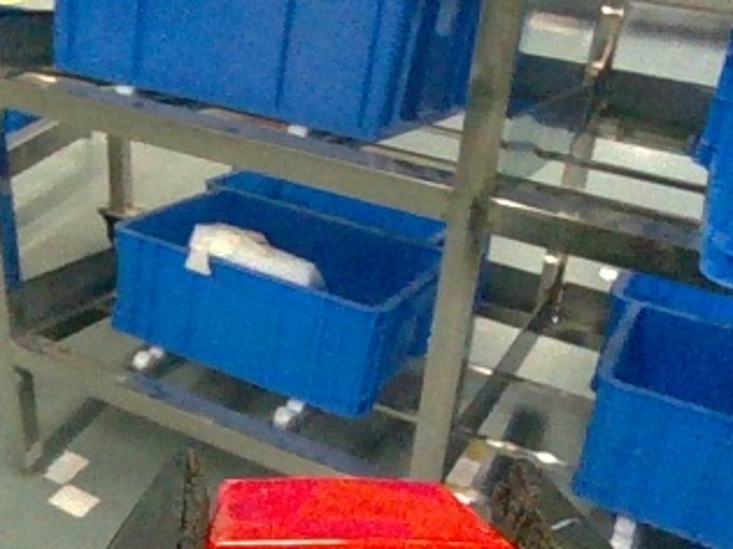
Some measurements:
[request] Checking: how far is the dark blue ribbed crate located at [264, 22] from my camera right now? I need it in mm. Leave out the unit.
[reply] 1030
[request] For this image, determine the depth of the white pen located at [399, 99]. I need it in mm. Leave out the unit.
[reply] White pen not visible.
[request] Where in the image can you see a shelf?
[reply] [494, 101]
